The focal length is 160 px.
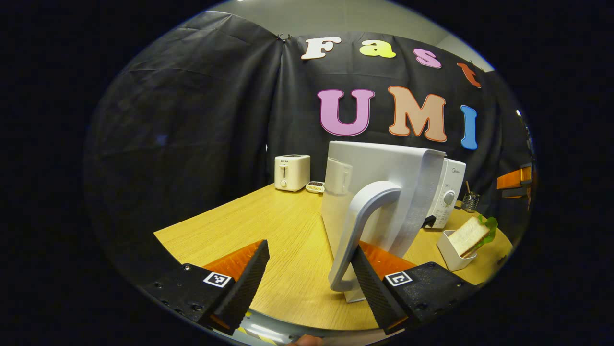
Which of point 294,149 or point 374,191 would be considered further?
point 294,149

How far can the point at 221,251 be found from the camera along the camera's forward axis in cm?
23.4

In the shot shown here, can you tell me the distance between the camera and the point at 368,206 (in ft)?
0.350

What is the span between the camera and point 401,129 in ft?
1.945

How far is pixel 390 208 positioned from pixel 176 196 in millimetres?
637

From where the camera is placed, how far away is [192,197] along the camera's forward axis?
1.593 ft

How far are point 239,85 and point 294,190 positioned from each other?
2.129ft

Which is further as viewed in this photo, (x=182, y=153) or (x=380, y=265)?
(x=182, y=153)

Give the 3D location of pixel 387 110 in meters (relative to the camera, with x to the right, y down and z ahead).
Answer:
(0.389, -0.351, 0.599)

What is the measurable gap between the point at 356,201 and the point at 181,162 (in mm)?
595

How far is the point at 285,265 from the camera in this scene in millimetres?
225

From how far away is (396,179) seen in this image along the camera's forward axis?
11.2 centimetres

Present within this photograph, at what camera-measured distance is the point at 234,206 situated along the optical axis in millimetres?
446

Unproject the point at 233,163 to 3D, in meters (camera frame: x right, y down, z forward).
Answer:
(-0.349, -0.068, 0.681)

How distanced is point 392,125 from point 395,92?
200 mm

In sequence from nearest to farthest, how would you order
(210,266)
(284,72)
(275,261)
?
(210,266) < (275,261) < (284,72)

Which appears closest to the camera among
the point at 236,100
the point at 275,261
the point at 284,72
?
the point at 275,261

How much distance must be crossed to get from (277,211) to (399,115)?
27.62 inches

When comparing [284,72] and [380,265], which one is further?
[284,72]

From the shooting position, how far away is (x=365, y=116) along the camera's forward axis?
2.145ft

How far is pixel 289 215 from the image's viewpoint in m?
0.428

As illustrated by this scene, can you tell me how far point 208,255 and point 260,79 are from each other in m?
0.955

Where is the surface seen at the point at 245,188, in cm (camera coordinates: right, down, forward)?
(-32.6, 7.7, 78.1)
